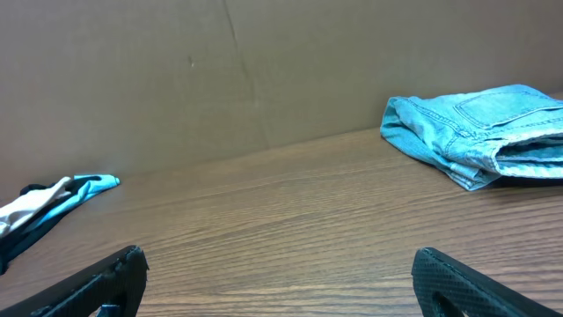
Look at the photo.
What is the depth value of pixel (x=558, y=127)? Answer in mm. About 352 mm.
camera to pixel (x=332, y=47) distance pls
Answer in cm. About 54.3 cm.
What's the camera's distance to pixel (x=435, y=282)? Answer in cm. About 8.2 cm.
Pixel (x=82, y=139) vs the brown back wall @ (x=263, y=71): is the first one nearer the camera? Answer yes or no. No.
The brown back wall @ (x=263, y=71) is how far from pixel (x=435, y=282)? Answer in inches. About 21.2 in.
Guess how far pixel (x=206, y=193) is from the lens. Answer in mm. About 547 mm.
